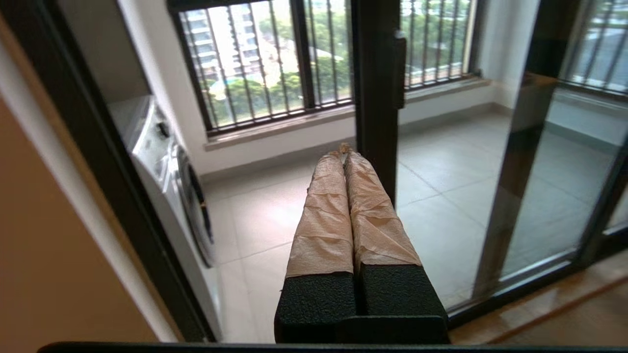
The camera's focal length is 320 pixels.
**Question:** What's the depth to the surface at <573, 302>? (in m) Number only.
**Answer:** 1.26

**Question:** Calculate the distance from the surface at <54, 22> to the surface at <573, 302>. (in m) Number only.
**Answer:** 1.74

**Question:** Tell me the distance from the viewpoint to the surface at <292, 200>. (in m) Number only.
**Answer:** 1.96

**Question:** Is the surface at <95, 201> or is the surface at <217, 194> the farther one from the camera?
**Answer:** surface at <217, 194>

**Question:** Estimate the distance from the camera to the surface at <54, 22>. (in m) Number only.
**Answer:** 0.39

**Question:** Say the depth of the surface at <114, 186>. (in m) Number only.
**Answer:** 0.51

**Question:** How distant is the surface at <217, 194> from the surface at <95, 201>? (in m) Number only.
**Answer:** 1.60

**Question:** Compute the depth of the surface at <491, 326> in camera coordinates. (in m) Number only.
**Answer:** 1.20

